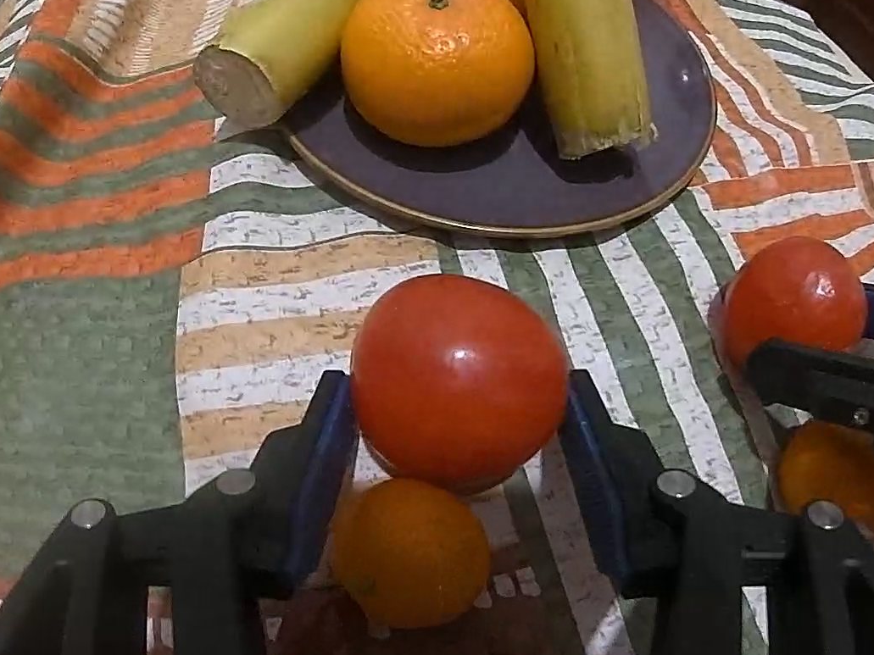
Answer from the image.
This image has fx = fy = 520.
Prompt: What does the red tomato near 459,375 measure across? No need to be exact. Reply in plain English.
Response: My estimate is 5 centimetres.

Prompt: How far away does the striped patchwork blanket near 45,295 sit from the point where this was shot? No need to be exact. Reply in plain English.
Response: Somewhere near 13 centimetres.

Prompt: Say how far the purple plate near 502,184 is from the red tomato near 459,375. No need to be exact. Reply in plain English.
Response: My estimate is 9 centimetres.

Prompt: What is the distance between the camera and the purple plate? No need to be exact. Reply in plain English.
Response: Estimated at 18 centimetres.

